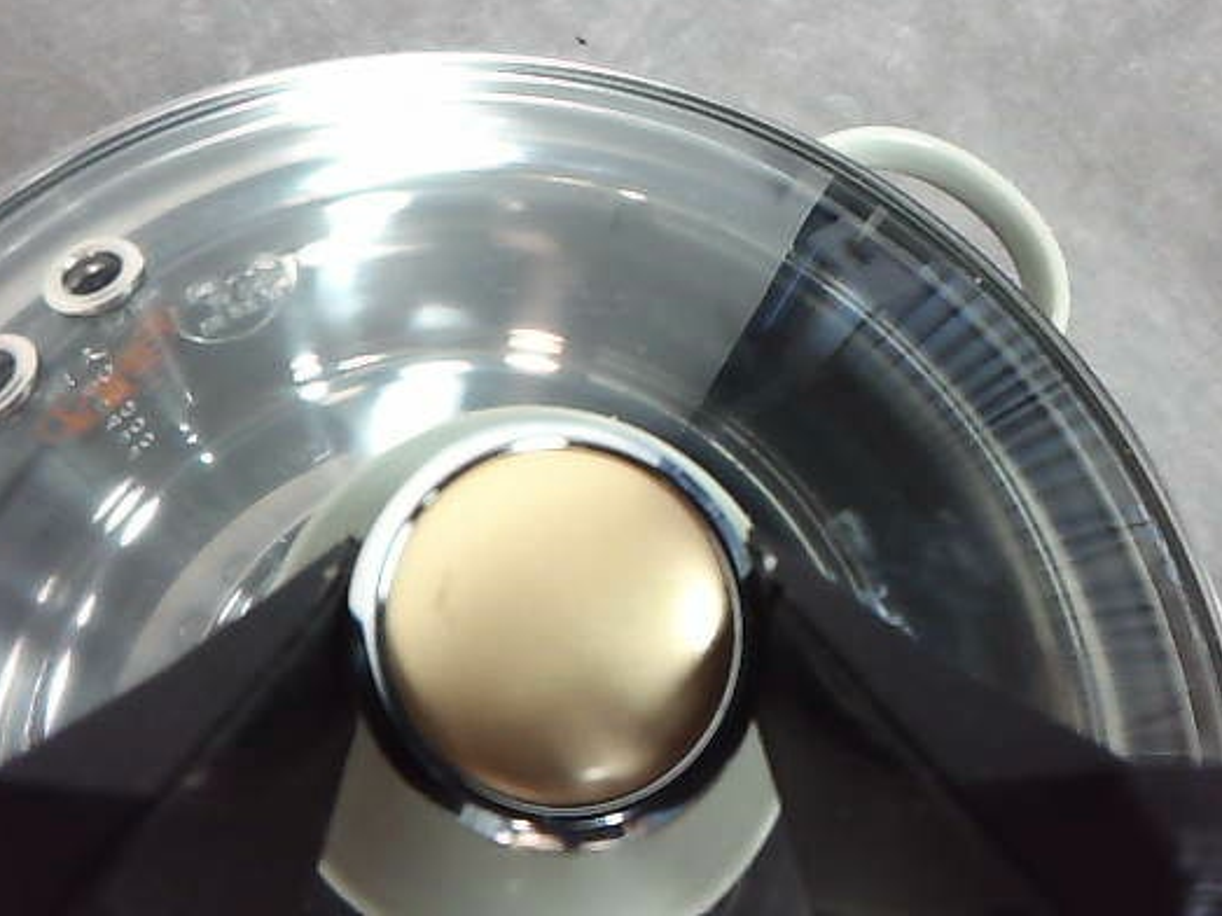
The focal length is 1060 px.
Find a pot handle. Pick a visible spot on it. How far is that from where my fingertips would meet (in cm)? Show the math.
Where the fingertips would meet: pixel (551, 570), depth: about 13.3 cm
Pot handle: pixel (917, 155), depth: about 24.7 cm
Forward = object depth - fingertip depth = 24.7 - 13.3 = 11.4 cm
Right of the fingertips: about 8.5 cm
Down from the fingertips: about -7.4 cm
Straight-line distance = sqrt(forward^2 + right^2 + down^2) = sqrt(11.4^2 + 8.5^2 + (-7.4)^2) = 16.0 cm
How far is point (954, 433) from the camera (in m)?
0.218
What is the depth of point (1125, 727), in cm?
19.0
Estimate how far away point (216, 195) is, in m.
0.202
